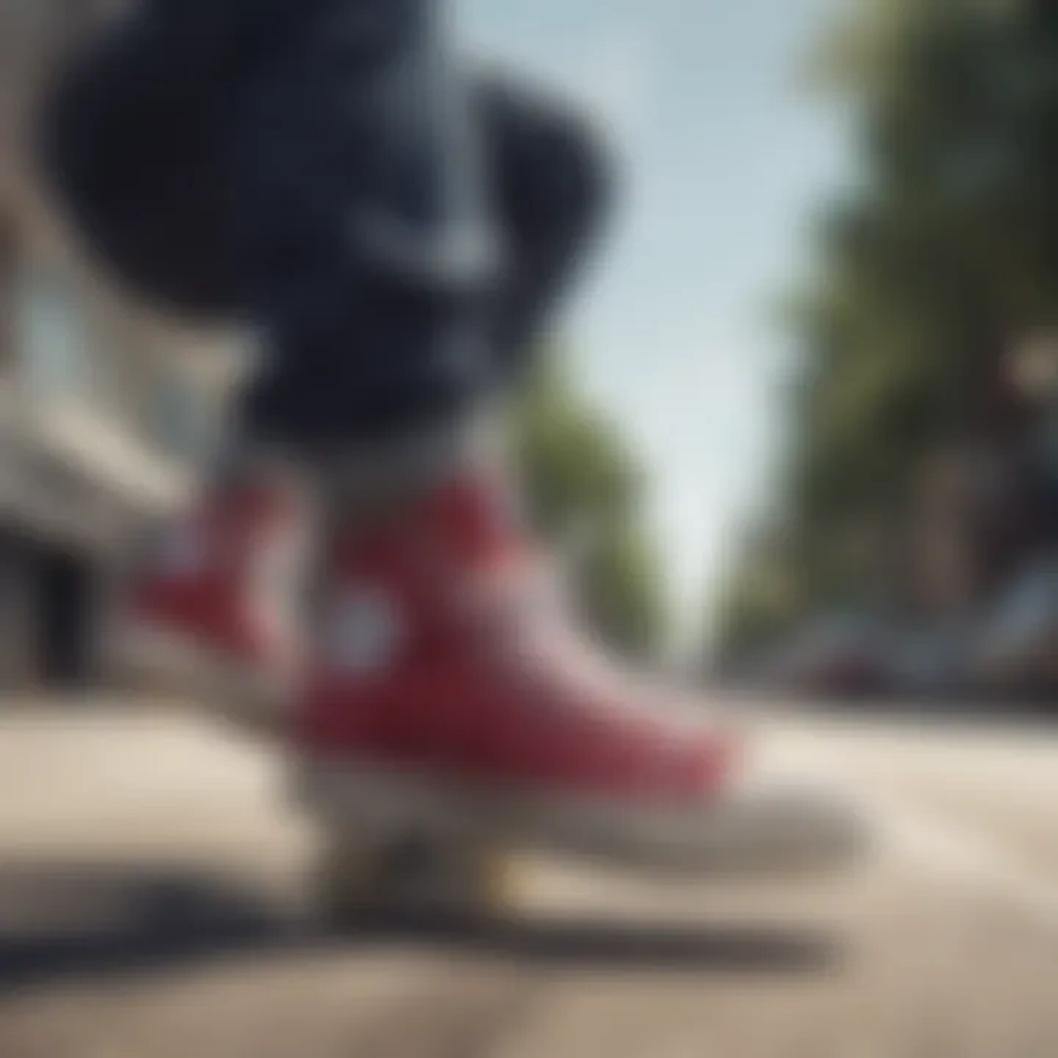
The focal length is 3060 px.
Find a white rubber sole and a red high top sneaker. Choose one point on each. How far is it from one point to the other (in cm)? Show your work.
White rubber sole: at (592, 823), depth: about 148.3 cm
Red high top sneaker: at (516, 713), depth: about 150.3 cm
Offset in the image plane: about 6.4 cm
Depth offset = 150.3 - 148.3 = 2.0 cm
Straight-line distance = sqrt(offset in the image plane^2 + depth offset^2) = sqrt(6.4^2 + 2.0^2) = 6.7 cm
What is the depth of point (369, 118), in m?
1.423
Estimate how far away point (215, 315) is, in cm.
149.7
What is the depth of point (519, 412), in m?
1.483
